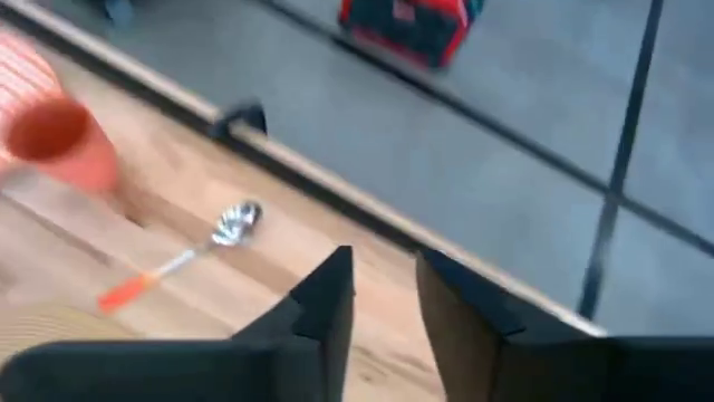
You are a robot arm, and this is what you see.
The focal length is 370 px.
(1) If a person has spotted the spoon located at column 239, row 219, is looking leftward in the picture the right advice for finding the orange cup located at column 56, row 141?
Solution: Yes
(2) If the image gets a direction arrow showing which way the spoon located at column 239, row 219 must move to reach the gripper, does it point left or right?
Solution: Right
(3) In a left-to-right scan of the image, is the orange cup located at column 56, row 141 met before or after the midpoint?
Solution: Before
